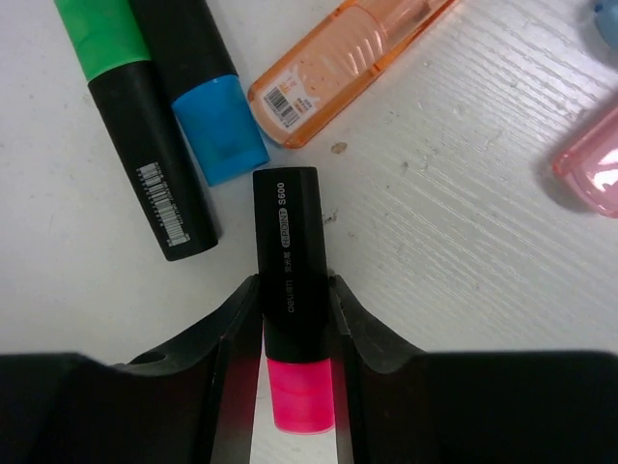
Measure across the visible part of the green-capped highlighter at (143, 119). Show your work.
Actual size ≈ 2.5 cm
Edges: (109, 133), (170, 109)
Size in the image = sqrt((170 - 109)^2 + (133 - 109)^2) = 66 px
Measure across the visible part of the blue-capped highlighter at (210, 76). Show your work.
Actual size ≈ 2.5 cm
Edges: (167, 95), (234, 67)
Size in the image = sqrt((234 - 167)^2 + (95 - 67)^2) = 73 px
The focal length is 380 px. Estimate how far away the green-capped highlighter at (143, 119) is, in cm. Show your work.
Depth = focal length * actual size / size in the image = 380 * 2.5 / 66 = 14.4 cm
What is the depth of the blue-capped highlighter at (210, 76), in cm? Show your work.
Depth = focal length * actual size / size in the image = 380 * 2.5 / 73 = 13.0 cm
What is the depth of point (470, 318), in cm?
14.3
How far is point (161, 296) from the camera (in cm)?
16.8
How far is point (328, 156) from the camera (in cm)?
13.9
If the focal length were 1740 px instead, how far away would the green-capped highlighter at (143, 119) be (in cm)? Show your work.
Depth = focal length * actual size / size in the image = 1740 * 2.5 / 66 = 65.9 cm
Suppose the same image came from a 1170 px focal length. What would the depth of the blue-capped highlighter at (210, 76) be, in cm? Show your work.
Depth = focal length * actual size / size in the image = 1170 * 2.5 / 73 = 40.1 cm
